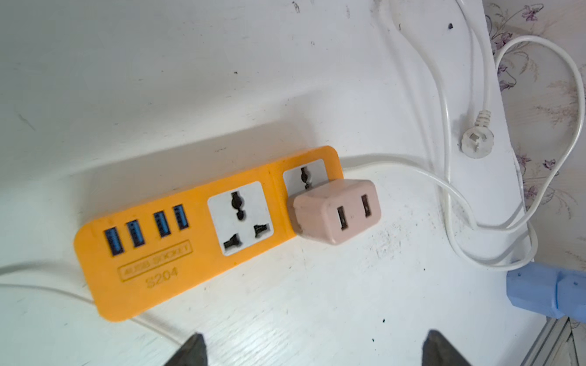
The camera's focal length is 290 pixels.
Prompt: For the spot at (475,141) and the spot at (306,7), how much farther from the camera is the first?
A) 0.32 m B) 0.08 m C) 0.16 m
Response: B) 0.08 m

Prompt: Camera distance of the spot at (123,350)?
A) 0.09 m B) 0.18 m
Response: B) 0.18 m

Prompt: Camera-to-spot at (403,126) range?
A) 0.17 m B) 0.50 m C) 0.10 m D) 0.29 m
Response: D) 0.29 m

